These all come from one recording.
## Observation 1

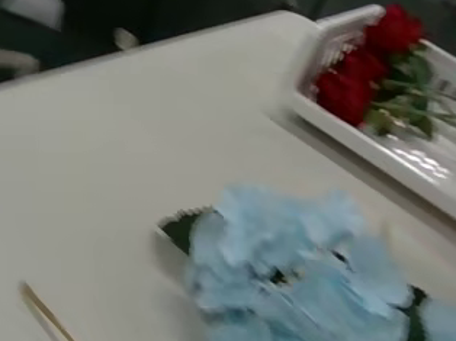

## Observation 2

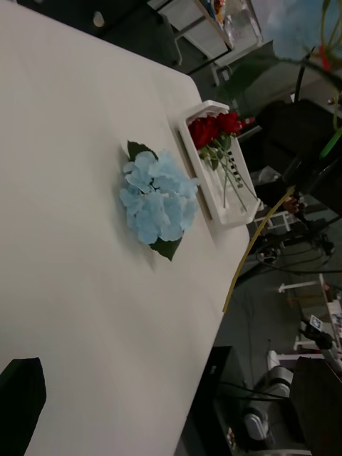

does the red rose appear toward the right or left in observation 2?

right

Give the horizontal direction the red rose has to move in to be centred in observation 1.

left

